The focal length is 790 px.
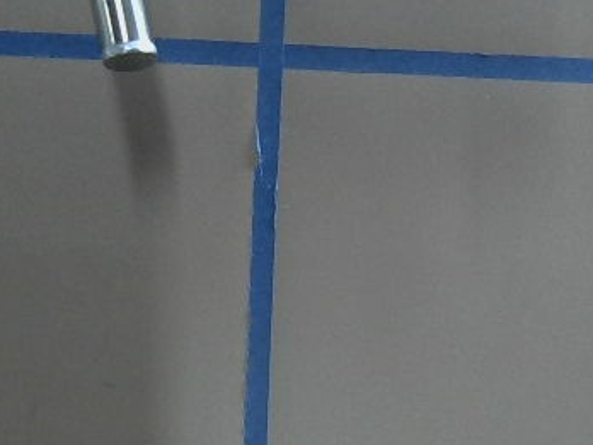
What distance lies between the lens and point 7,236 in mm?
330

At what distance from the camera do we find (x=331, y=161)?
33.1 centimetres

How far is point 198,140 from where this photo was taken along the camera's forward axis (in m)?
0.331

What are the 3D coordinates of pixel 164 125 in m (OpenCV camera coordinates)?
(-0.054, -0.040, 0.331)

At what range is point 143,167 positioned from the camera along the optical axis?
33.0cm

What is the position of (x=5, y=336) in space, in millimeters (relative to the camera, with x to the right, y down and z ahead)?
(-121, 48, 329)

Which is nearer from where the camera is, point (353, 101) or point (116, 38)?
point (116, 38)

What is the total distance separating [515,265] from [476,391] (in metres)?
0.056

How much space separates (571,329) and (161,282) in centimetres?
17.5

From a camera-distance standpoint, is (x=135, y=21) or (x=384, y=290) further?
(x=384, y=290)

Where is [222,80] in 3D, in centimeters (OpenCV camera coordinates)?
(-3.0, -5.8, 33.1)

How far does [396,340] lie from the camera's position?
330mm

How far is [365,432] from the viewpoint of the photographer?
329mm

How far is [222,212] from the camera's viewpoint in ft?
1.084

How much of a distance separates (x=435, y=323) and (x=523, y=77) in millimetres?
109

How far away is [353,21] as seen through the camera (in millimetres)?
331

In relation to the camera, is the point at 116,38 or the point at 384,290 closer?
the point at 116,38

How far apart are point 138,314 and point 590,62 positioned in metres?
0.216

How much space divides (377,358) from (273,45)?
137 mm

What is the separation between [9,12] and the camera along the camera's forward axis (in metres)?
0.331

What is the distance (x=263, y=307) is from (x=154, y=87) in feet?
0.332
